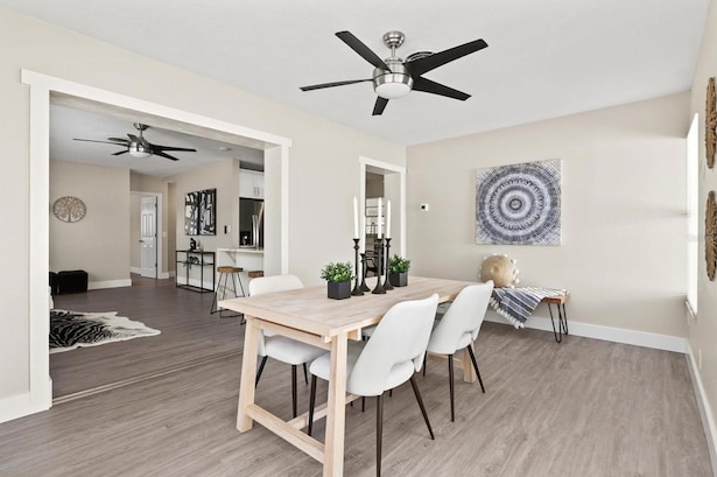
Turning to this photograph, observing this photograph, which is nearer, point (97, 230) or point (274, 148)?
point (274, 148)

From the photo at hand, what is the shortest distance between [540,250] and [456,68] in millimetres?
2516

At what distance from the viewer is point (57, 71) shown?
7.86 ft

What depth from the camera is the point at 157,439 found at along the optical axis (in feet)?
6.57

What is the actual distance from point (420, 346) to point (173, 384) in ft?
6.47

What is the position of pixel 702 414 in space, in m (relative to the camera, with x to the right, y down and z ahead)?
(2.10, 1.07, 2.26)

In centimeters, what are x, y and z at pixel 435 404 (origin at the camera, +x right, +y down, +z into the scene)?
(52, 111, 247)

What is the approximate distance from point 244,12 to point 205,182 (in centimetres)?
566

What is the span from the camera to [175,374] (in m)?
2.91

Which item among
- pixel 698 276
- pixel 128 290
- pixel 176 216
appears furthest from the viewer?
pixel 176 216

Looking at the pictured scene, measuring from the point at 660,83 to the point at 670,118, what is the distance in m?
0.49

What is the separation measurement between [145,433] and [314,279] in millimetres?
2330

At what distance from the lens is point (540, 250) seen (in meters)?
4.43

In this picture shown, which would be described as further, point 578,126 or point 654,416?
point 578,126

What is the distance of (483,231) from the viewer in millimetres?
4837

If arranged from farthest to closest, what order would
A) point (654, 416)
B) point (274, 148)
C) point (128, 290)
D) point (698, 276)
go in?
point (128, 290) → point (274, 148) → point (698, 276) → point (654, 416)

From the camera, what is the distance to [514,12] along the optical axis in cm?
225

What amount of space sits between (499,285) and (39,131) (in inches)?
175

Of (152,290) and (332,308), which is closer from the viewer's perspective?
(332,308)

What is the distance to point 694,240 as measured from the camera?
3323 mm

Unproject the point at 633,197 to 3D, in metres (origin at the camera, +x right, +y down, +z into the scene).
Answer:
(2.82, -0.42, 3.79)

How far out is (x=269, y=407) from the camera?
2.41 metres

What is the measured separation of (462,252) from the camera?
16.6ft
